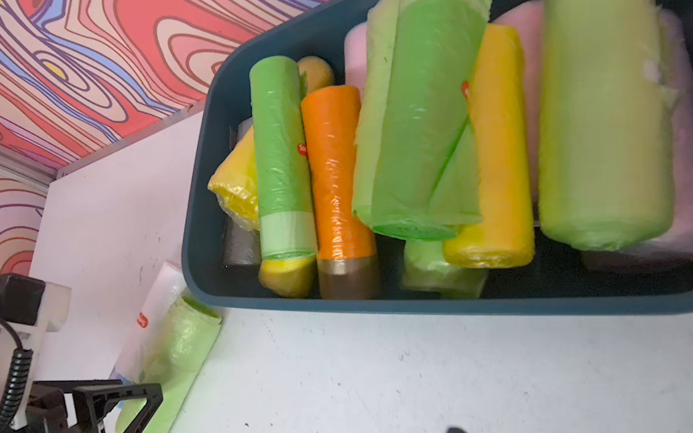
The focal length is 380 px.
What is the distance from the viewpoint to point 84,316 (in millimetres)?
463

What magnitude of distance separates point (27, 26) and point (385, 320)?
1.694 feet

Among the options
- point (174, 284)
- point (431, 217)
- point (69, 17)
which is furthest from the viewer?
point (69, 17)

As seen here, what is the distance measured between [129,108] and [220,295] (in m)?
0.385

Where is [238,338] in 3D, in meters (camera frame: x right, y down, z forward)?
(-0.108, 0.113, 0.358)

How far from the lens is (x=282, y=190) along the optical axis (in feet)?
0.936

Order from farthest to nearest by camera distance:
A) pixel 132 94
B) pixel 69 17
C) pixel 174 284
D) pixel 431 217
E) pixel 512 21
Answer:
pixel 132 94, pixel 69 17, pixel 174 284, pixel 512 21, pixel 431 217

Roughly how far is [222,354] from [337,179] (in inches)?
7.98

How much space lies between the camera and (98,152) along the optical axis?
23.87 inches

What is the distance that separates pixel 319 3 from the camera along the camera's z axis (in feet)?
1.406

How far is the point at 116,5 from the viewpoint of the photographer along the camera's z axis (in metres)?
0.396

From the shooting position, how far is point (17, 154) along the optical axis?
0.595 meters

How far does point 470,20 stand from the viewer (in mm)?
233

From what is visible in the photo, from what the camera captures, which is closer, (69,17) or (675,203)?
(675,203)

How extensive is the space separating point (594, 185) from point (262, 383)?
0.273 meters

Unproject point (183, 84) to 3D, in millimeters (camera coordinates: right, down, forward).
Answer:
(-230, -172, 503)

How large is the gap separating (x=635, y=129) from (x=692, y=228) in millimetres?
55

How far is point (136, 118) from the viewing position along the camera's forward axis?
21.71 inches

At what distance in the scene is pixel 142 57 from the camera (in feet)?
1.498

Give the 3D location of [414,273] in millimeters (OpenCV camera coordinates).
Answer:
(41, 36, 271)

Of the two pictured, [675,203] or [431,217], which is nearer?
[431,217]

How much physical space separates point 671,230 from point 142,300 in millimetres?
462

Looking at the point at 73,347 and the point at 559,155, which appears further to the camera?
the point at 73,347
